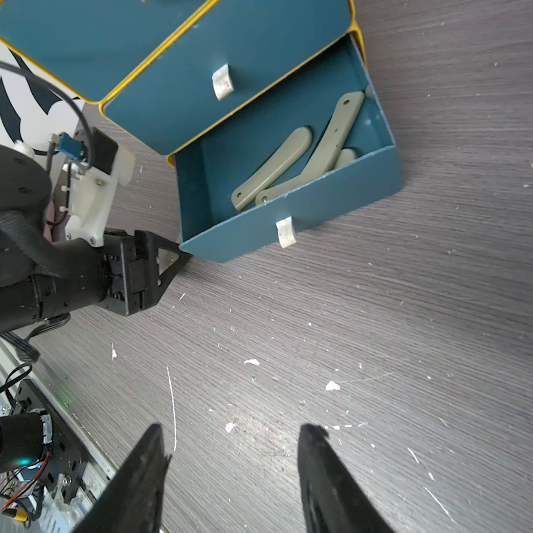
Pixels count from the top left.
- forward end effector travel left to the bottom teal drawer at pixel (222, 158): 30 centimetres
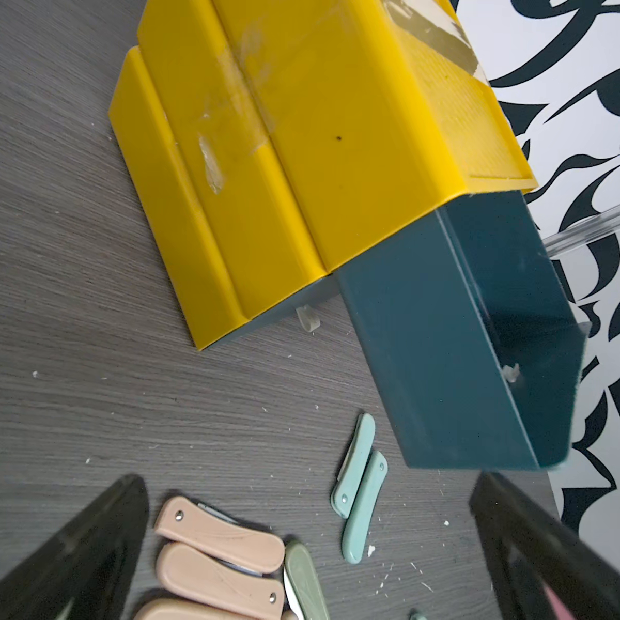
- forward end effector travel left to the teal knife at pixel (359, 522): 13 centimetres
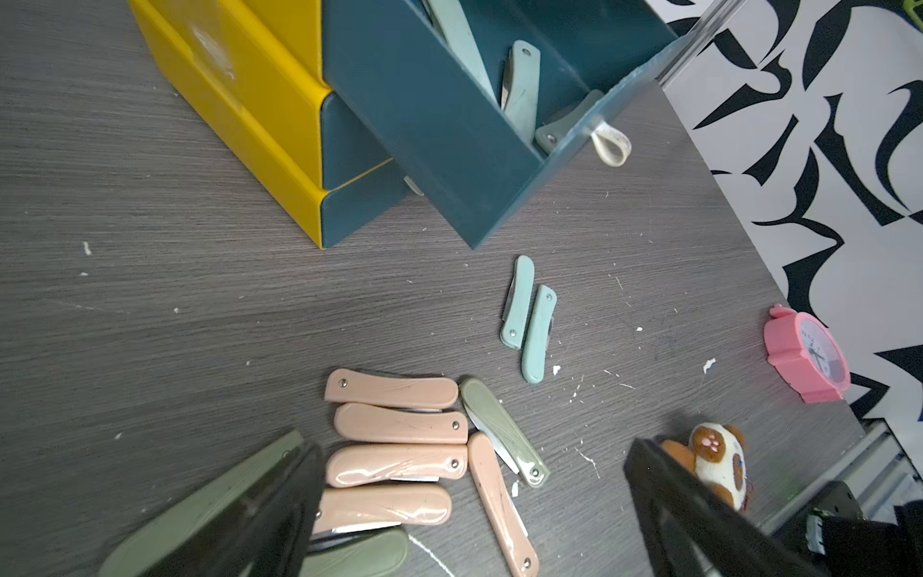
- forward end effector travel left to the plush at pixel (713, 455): 14 centimetres
